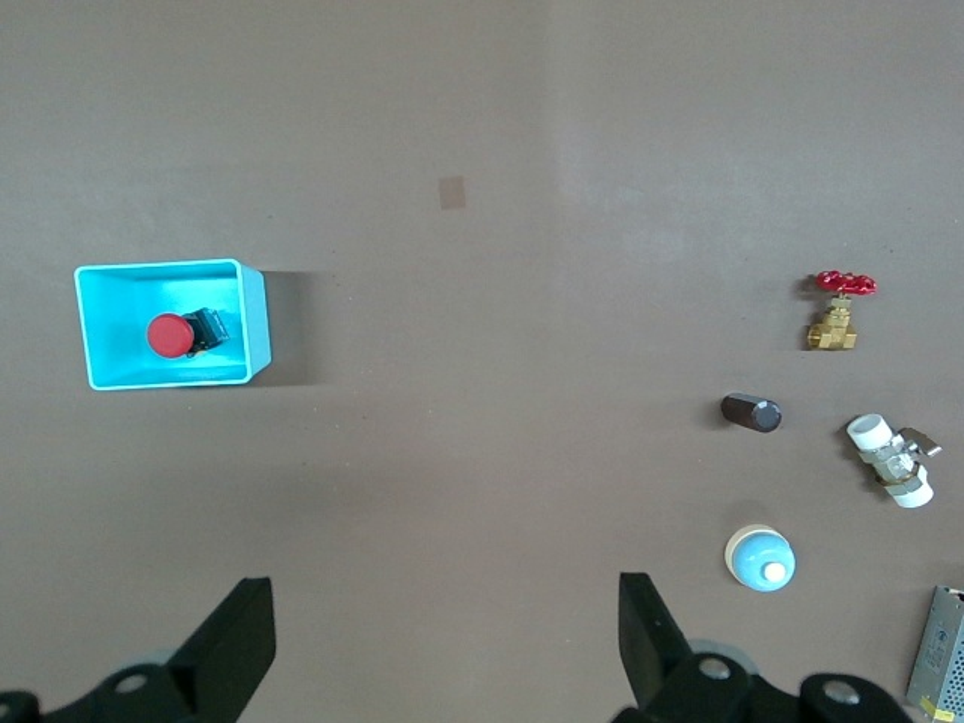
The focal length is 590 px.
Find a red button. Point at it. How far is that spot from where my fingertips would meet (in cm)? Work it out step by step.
Where the fingertips would meet: pixel (450, 588), depth ≈ 16.4 cm
Red button: pixel (169, 332), depth ≈ 49.9 cm
Ahead = object depth − fingertip depth = 49.9 − 16.4 = 33.5 cm
Right of the fingertips ≈ -26.2 cm
Down from the fingertips ≈ -9.3 cm
Total distance = √(ahead² + right² + down²) = √(33.5² + (-26.2)² + (-9.3)²) = 43.5 cm
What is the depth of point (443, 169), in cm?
55.4
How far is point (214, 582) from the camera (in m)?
0.608
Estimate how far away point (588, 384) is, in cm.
58.2
